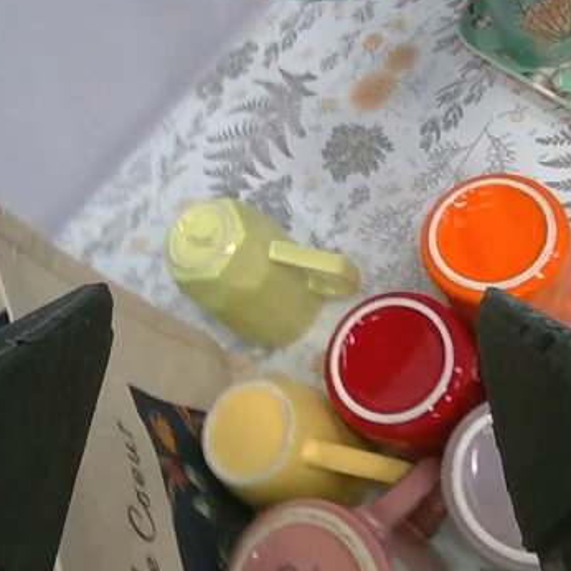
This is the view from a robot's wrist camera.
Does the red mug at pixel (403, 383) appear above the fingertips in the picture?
no
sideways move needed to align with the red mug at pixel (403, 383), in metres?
right by 0.057
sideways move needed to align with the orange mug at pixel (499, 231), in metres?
right by 0.114
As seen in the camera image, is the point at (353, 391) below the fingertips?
yes
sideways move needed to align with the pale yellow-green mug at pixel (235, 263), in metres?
left by 0.038
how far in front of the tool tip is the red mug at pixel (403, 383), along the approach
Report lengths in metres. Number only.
0.073
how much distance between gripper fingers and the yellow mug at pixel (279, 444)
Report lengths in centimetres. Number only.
20.9
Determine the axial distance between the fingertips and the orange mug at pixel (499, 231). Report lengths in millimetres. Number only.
147
